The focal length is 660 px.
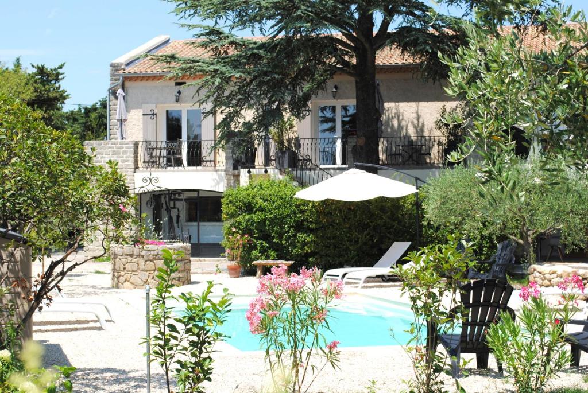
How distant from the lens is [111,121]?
26.8m

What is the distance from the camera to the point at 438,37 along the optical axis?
17.1 meters

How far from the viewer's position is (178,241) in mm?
19266

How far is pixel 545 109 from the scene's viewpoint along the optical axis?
15.3ft

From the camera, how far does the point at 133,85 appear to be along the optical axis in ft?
83.5

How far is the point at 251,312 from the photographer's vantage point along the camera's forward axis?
555cm

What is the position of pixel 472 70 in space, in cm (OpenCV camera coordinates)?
(141, -100, 525)

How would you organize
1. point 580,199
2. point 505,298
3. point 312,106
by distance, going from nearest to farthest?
point 505,298 → point 580,199 → point 312,106

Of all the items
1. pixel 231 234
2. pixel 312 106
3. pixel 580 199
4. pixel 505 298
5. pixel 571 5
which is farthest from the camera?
pixel 312 106

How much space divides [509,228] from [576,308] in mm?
9397

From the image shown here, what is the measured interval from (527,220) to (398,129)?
33.2 ft

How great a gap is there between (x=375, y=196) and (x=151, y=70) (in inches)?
503

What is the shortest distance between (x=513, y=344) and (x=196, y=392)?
276 centimetres

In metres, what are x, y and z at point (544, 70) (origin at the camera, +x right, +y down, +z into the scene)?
(1.86, -0.94, 4.94)

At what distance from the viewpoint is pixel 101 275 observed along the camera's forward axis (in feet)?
62.3

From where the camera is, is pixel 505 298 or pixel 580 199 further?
pixel 580 199

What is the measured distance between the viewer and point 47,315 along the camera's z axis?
10.8 meters

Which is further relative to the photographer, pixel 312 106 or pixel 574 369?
pixel 312 106

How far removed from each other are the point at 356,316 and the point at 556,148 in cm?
871

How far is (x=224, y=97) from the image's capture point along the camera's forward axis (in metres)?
18.7

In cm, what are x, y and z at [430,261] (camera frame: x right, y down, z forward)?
(113, 54, 549)

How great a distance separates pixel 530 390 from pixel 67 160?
451cm

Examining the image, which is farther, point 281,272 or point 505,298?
point 505,298
